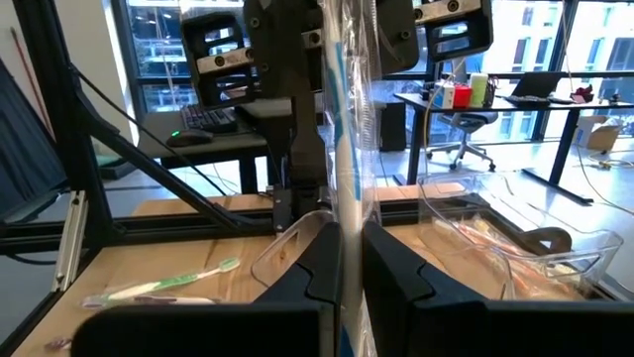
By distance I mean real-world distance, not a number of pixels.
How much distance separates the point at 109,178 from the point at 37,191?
21.53 inches

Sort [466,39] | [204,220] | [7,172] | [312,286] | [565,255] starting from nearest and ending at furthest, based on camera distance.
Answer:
[312,286] < [466,39] < [565,255] < [204,220] < [7,172]

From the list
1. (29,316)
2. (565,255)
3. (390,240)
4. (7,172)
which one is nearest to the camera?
(390,240)

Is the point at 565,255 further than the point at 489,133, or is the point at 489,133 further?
the point at 489,133

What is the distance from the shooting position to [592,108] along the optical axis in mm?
2473

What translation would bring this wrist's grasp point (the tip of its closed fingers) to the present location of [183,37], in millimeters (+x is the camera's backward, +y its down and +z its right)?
(-95, -109, -100)

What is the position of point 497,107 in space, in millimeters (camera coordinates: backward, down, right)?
(-2231, -493, 1219)

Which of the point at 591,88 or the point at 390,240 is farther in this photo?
the point at 591,88

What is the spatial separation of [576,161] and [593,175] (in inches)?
17.57

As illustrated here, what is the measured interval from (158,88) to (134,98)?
261 mm

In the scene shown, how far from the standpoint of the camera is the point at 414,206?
0.662 meters

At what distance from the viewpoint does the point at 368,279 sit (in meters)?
0.085

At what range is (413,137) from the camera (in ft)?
9.227

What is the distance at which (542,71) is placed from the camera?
2708mm

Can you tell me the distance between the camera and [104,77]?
2.909m

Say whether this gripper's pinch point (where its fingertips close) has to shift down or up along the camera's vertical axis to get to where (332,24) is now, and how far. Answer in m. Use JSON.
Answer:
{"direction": "up", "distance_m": 0.072}

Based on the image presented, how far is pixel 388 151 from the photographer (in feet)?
11.474

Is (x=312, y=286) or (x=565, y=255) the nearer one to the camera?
(x=312, y=286)

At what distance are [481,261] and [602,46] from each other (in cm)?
438.8

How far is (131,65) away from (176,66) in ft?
1.374

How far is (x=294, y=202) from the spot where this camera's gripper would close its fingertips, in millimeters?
484

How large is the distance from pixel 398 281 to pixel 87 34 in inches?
142.66

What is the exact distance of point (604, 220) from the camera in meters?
2.307

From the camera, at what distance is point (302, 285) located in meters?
0.063

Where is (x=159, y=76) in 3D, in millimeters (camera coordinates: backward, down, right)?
(-3299, -1048, -1692)

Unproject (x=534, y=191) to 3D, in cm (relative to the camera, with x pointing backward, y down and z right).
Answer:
(-276.6, 11.9, 183.2)

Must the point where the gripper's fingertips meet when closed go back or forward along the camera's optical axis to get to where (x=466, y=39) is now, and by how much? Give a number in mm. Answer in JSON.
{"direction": "forward", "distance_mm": 75}
